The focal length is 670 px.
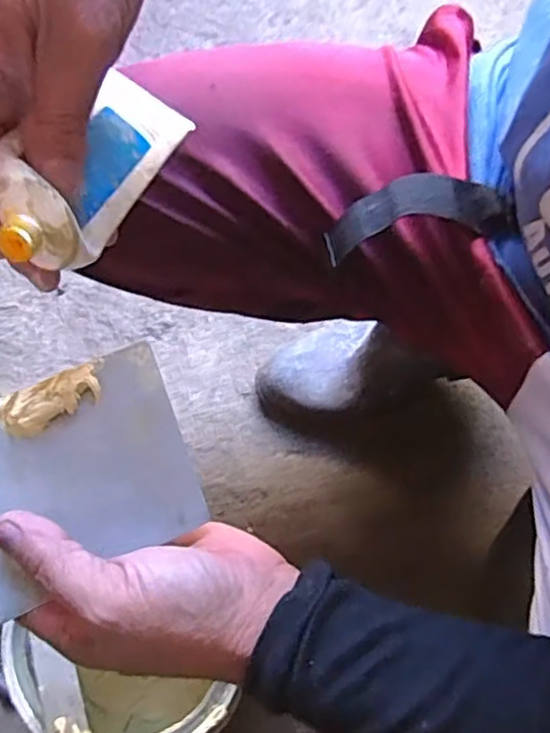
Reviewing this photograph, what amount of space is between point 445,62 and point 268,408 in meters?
0.345

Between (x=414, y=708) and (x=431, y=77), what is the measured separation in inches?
14.40

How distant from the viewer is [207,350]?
722mm

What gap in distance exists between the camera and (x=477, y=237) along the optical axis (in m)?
0.388

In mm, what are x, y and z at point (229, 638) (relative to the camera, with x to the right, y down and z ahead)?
(-17, 103, 237)

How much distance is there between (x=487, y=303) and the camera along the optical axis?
1.238 ft

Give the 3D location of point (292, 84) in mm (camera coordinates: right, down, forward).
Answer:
(7, -162, 424)

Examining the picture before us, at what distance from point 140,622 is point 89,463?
80 mm

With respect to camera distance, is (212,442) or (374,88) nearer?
(374,88)

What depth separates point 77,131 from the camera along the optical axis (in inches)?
10.10

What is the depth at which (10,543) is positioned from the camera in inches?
9.82

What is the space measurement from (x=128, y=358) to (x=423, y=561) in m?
0.423

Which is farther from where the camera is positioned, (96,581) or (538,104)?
(538,104)

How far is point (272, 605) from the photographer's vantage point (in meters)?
0.250

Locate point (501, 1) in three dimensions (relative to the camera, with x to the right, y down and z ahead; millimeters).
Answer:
(302, -489, 1038)

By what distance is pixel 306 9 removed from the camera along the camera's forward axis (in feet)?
3.343

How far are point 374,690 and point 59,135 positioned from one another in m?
0.234

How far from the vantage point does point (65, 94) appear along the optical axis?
24.5 centimetres

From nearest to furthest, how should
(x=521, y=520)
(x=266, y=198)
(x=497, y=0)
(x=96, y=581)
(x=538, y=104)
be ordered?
(x=96, y=581) → (x=538, y=104) → (x=266, y=198) → (x=521, y=520) → (x=497, y=0)

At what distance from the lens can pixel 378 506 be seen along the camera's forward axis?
2.087 feet

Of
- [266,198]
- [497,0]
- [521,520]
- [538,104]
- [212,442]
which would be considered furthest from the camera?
[497,0]

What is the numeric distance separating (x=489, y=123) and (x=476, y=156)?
2.4 centimetres

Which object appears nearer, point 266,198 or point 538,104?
point 538,104
